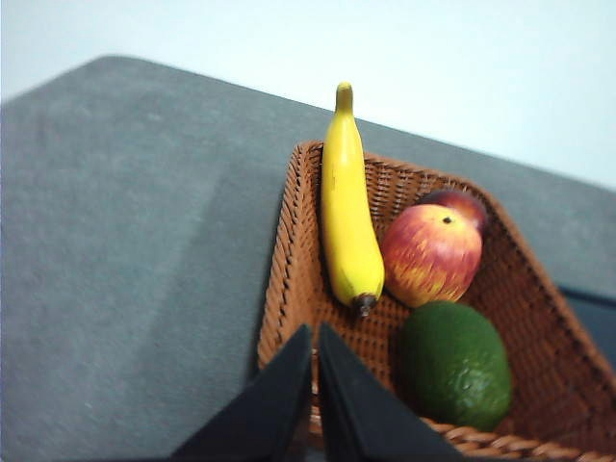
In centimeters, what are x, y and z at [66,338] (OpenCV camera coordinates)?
(-13.5, 5.8, 23.9)

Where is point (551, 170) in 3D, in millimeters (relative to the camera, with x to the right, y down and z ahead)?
(407, -105, 759)

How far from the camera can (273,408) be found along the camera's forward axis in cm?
8.0

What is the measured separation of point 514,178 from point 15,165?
0.639m

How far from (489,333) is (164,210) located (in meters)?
0.260

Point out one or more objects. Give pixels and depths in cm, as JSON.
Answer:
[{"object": "dark green avocado", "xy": [454, 362], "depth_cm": 22.3}, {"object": "red apple", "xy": [432, 252], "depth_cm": 29.3}, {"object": "yellow banana", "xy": [348, 213], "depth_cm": 32.6}, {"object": "wicker basket", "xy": [290, 242], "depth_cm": 26.3}]

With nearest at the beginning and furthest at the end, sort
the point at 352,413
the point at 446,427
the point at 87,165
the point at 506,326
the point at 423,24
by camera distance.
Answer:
the point at 352,413
the point at 446,427
the point at 506,326
the point at 87,165
the point at 423,24

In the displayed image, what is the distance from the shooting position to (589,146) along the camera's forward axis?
735 millimetres

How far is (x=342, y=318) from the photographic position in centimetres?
29.8

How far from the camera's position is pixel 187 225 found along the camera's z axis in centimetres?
35.1

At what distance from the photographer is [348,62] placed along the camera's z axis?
26.18 inches

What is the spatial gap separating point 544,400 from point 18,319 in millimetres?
302

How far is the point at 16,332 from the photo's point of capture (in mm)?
233

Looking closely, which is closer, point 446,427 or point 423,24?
point 446,427

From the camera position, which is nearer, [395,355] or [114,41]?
[395,355]

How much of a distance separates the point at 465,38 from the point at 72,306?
0.622 metres

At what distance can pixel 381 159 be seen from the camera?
0.410 meters

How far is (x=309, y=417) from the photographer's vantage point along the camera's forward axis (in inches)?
4.55
